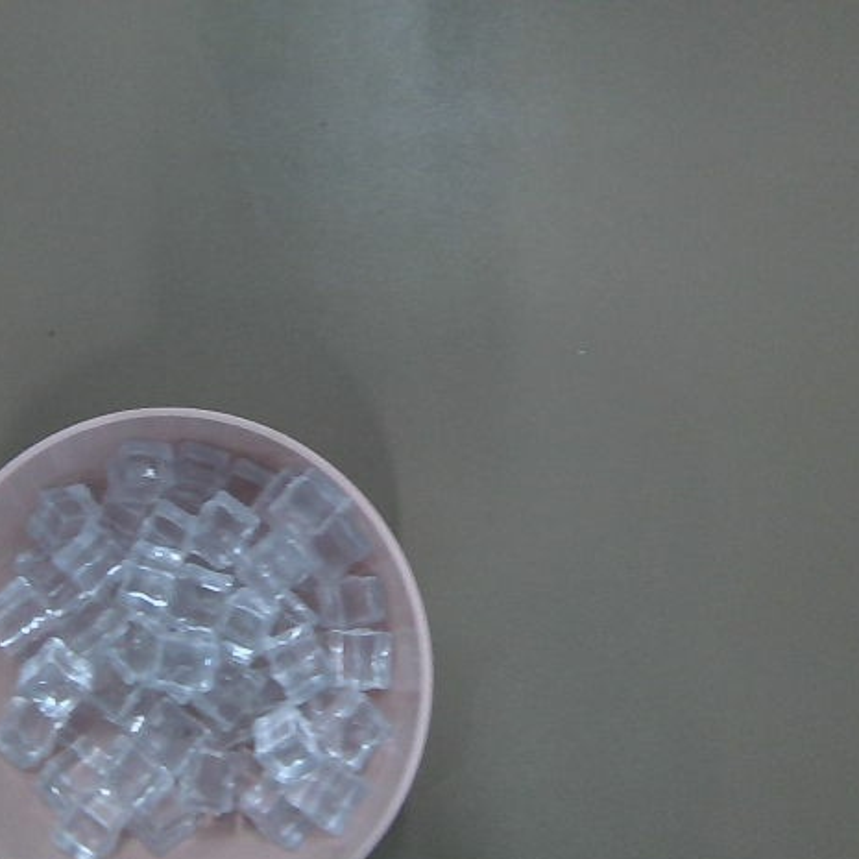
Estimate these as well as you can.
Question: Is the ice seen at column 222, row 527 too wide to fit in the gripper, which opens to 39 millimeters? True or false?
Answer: False.

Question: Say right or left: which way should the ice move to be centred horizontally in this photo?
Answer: right

